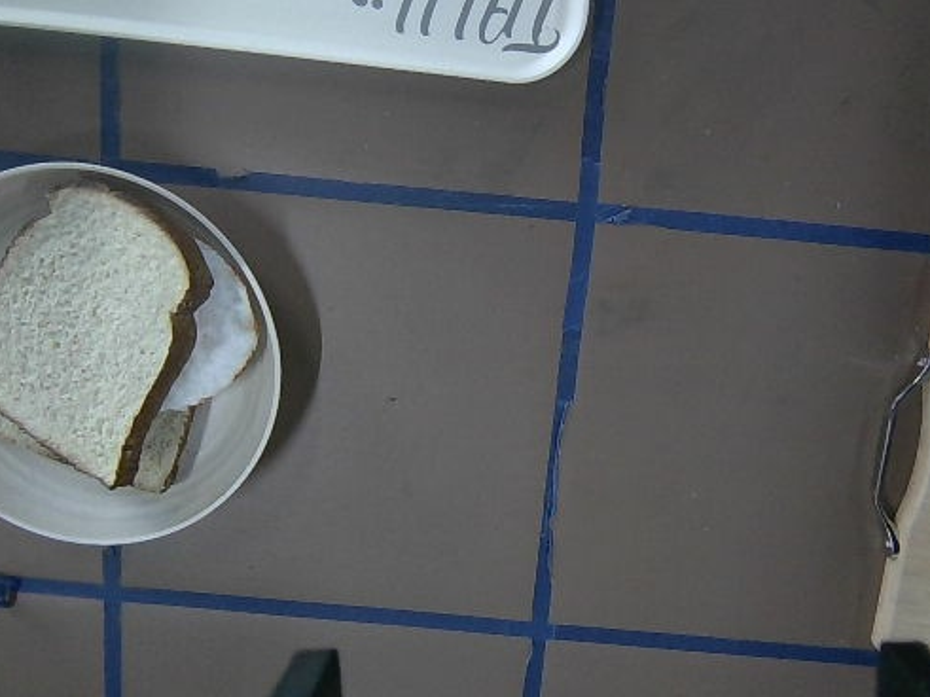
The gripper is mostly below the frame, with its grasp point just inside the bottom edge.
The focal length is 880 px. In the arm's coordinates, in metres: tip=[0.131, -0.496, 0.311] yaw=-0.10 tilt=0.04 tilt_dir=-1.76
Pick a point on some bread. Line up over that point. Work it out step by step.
Bread: pixel (76, 347)
Spot straight below the gripper: (564, 369)
Offset right in the picture ≈ -0.235 m
Offset up in the picture ≈ 0.023 m
Picture right, in the arm's axes = (cos(yaw), sin(yaw)) = (cos(-0.10), sin(-0.10)) = (0.995, -0.100)
Picture up, in the arm's axes = (-sin(yaw), cos(yaw)) = (0.100, 0.995)
Move = offset right * picture right + offset up * picture up = -0.235 * (0.995, -0.100) + 0.023 * (0.100, 0.995) = (-0.232, 0.046) m
Goal = tip + move = (0.131, -0.496) + (-0.232, 0.046) = (-0.101, -0.450) m
Distance to move = sqrt((-0.232)^2 + 0.046^2) = 0.237 m
Lined up before moving (within 0.02 m)? 0.237 >= 0.02, so no
